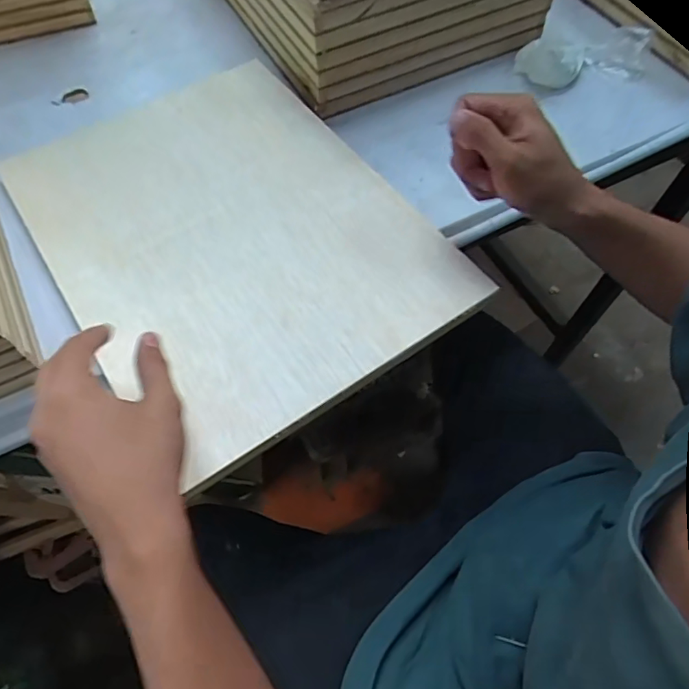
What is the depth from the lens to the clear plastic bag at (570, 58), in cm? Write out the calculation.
Opposite edges: (514, 61), (648, 47)
Physical size across the view ~ 15.1 cm
Size in pixels = sqrt((648 - 514)**2 + (61 - 47)**2) = 135 px
Focal length ~ 530 px
Distance = focal length * physical size / size in pixels = 530 * 15.1 / 135 = 59.3 cm
